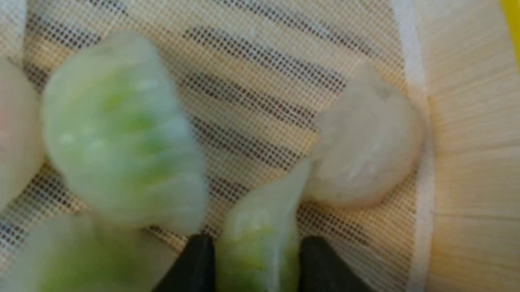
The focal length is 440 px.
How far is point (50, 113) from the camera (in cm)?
10.1
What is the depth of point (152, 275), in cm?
11.3
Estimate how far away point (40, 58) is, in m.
0.114
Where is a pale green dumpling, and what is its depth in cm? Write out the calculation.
Position in the image: (125, 154)
Edge pixels: (84, 49), (152, 224)
Apparent size = √((152 − 84)² + (224 − 49)²) = 188 px
Actual size ≈ 4.5 cm
Distance = focal length × actual size / apparent size = 440 × 4.5 / 188 = 10.5 cm
